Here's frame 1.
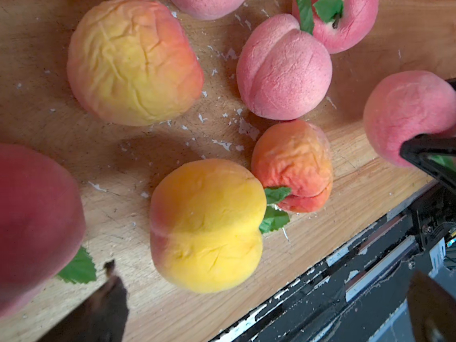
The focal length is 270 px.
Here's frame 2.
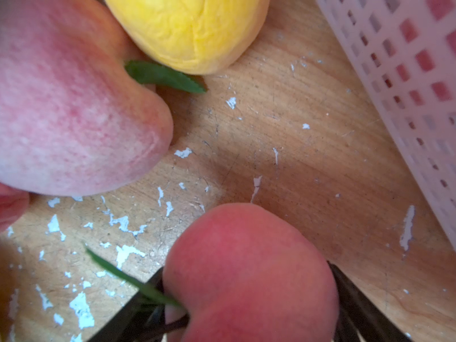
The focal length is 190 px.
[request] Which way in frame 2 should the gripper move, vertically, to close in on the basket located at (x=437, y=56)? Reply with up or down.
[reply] up
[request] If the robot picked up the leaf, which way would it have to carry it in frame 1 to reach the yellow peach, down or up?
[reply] up
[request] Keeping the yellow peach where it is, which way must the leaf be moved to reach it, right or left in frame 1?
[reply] right
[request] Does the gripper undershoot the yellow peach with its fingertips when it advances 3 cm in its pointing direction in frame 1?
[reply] yep
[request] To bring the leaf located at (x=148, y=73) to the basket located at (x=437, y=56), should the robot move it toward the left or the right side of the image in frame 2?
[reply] right
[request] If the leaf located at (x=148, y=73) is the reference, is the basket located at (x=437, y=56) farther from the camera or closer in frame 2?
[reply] closer
